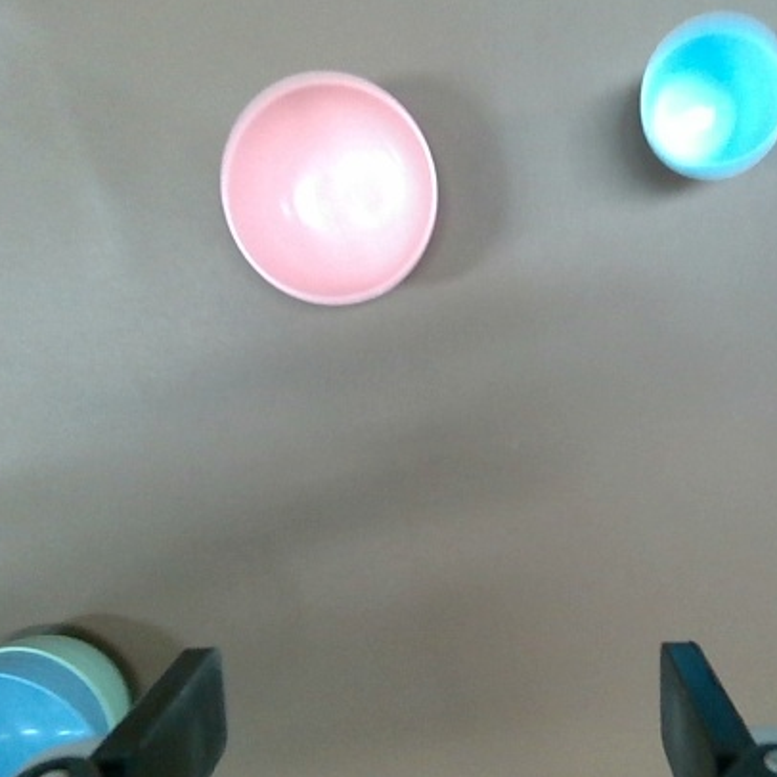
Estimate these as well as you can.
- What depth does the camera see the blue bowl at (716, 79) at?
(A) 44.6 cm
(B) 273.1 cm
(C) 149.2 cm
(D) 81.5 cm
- (A) 44.6 cm
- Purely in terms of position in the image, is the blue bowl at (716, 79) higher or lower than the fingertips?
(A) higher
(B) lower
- (A) higher
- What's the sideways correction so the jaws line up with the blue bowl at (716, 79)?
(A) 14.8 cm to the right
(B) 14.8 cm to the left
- (A) 14.8 cm to the right
